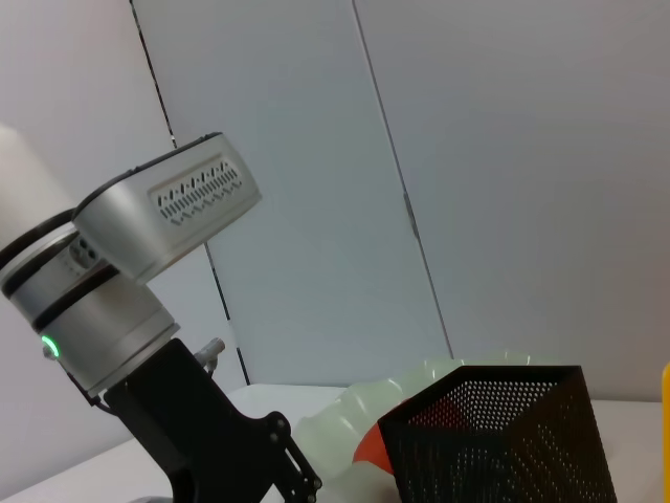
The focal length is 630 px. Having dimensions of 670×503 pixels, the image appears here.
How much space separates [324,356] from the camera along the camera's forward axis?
807mm

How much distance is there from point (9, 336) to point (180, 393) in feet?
1.916

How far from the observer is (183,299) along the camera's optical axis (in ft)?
3.002

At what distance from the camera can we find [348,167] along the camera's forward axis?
68.5 centimetres

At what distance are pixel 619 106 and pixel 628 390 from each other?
22.8 centimetres

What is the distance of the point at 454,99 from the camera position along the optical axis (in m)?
0.567

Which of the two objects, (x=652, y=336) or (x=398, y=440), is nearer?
(x=398, y=440)

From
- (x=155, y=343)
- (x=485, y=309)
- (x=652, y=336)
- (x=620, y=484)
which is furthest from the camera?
(x=485, y=309)

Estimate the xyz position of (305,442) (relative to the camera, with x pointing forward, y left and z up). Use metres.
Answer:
(0.492, 0.028, -0.147)

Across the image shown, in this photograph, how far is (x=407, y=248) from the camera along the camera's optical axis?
656mm

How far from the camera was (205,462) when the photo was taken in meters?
0.303

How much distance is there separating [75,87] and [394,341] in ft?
1.785

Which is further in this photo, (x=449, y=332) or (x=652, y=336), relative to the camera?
(x=449, y=332)

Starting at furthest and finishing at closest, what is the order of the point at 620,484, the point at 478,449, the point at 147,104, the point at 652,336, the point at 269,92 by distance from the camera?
the point at 147,104 → the point at 269,92 → the point at 652,336 → the point at 620,484 → the point at 478,449

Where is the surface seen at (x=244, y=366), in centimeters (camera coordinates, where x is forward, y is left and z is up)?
(95.6, 14.7, -17.1)

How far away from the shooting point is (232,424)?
0.316 m

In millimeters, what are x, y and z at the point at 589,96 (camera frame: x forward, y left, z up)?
(482, -187, 117)

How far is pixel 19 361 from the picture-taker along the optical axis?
788 mm

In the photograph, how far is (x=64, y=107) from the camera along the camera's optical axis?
84.6cm

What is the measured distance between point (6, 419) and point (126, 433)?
146 mm

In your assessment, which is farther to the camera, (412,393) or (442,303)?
(442,303)

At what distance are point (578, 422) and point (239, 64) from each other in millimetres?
615

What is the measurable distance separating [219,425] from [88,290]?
0.090 metres
